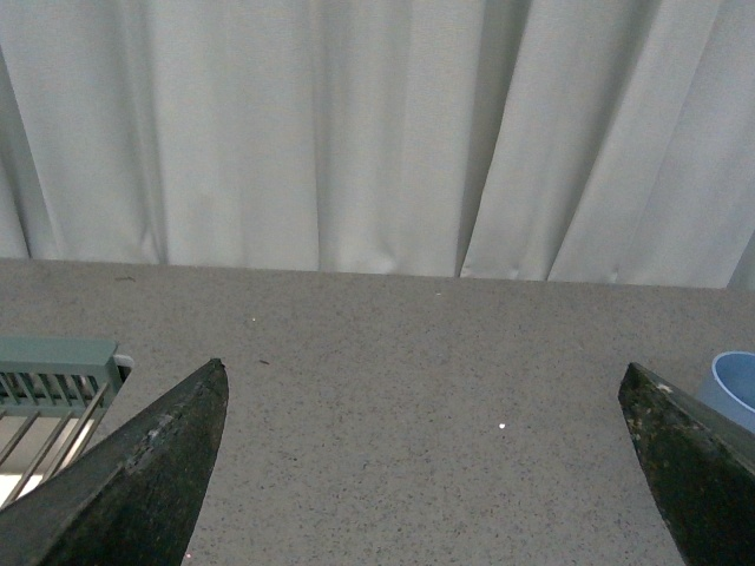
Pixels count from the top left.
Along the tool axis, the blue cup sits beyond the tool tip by 18cm.
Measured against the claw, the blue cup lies right.
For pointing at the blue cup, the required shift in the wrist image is down.
